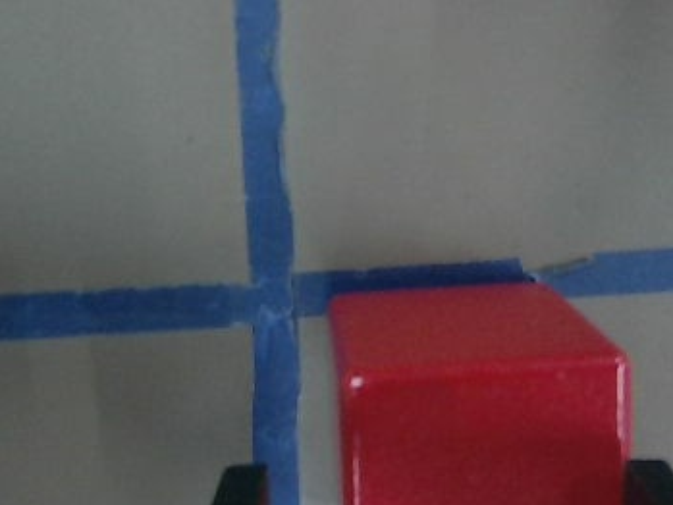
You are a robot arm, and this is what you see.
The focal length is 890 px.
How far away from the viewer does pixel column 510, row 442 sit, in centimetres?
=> 15.1 cm
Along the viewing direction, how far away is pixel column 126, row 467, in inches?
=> 7.9 in
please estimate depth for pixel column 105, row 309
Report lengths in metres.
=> 0.193 m
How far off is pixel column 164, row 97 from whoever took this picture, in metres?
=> 0.184 m
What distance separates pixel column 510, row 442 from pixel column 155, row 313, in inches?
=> 3.2 in
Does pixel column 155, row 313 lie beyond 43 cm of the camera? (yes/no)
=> no
